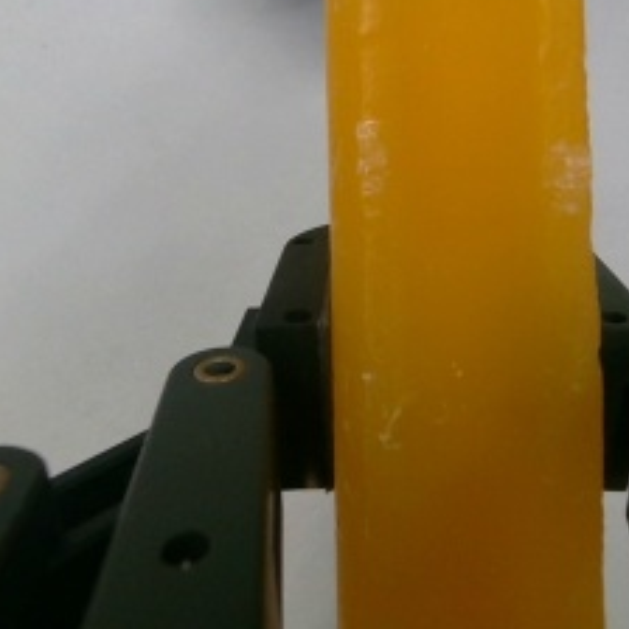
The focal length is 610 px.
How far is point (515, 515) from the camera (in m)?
0.074
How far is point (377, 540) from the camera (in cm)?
7.4
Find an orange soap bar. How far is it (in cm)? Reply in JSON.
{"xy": [467, 329], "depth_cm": 7.5}
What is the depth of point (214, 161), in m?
0.227
